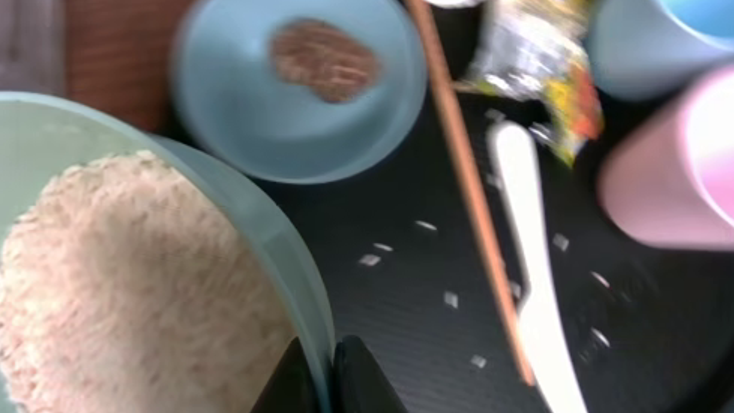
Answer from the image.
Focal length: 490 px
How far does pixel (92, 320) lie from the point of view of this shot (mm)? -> 124 mm from the camera.
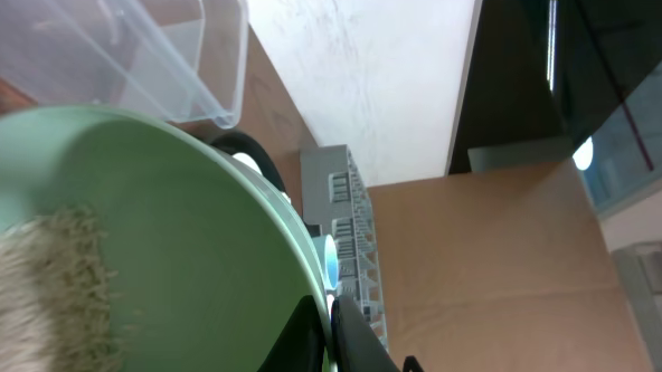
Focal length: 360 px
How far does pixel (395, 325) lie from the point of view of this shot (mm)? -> 1129 mm from the camera.
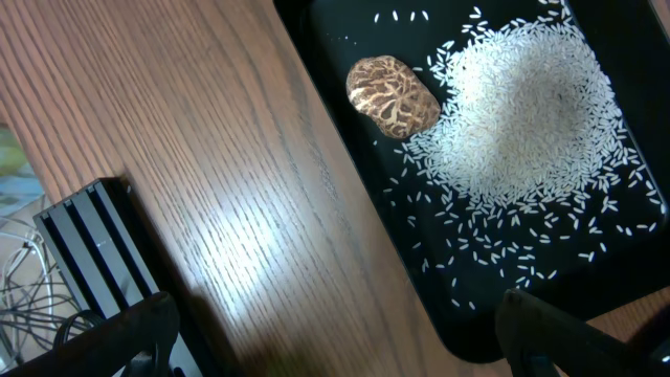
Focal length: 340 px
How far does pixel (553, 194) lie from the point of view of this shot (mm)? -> 231 mm from the camera.
